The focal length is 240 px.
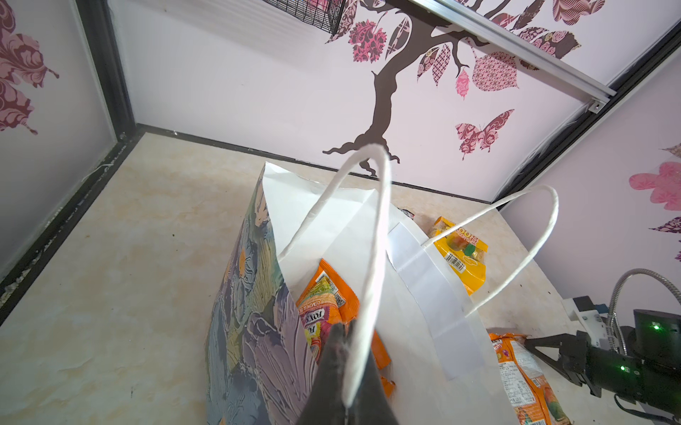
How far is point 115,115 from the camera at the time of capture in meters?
0.501

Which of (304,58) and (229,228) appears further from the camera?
(304,58)

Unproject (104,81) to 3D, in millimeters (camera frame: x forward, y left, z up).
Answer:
(457, 464, 218)

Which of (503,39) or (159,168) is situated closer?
(159,168)

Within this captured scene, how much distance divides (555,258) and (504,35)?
653 millimetres

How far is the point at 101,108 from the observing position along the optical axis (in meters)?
0.476

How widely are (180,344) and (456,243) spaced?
557mm

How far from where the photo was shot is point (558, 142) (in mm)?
790

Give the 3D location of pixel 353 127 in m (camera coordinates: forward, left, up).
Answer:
(0.658, -0.026, 0.193)

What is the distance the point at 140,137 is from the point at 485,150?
0.960 meters

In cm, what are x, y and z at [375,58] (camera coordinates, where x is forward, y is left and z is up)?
(55.0, -7.2, 31.2)

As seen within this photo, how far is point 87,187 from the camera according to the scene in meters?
0.440

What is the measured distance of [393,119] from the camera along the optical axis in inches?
26.13

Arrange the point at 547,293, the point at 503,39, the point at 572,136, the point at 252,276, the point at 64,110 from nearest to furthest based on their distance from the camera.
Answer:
the point at 252,276 → the point at 64,110 → the point at 503,39 → the point at 547,293 → the point at 572,136

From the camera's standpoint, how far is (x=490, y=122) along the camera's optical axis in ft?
2.370

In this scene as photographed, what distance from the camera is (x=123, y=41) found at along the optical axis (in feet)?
1.481

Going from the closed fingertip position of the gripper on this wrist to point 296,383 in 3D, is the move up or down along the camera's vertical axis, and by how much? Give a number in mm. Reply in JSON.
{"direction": "down", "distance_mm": 31}

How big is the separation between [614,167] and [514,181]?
26.5cm

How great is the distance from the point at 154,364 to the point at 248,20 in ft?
1.800

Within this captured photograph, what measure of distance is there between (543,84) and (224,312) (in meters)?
0.902

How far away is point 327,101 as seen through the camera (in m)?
0.595

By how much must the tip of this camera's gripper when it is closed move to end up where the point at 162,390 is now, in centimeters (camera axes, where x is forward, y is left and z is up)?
(18.7, 21.4, -15.8)

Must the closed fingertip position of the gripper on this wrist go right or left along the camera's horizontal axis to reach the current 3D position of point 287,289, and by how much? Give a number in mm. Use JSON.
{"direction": "left", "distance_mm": 29}

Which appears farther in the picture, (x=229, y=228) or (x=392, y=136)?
(x=392, y=136)

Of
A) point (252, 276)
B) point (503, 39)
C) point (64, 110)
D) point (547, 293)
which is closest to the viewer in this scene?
point (252, 276)

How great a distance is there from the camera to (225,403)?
19.6 centimetres

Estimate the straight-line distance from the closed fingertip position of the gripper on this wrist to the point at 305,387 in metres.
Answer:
0.036
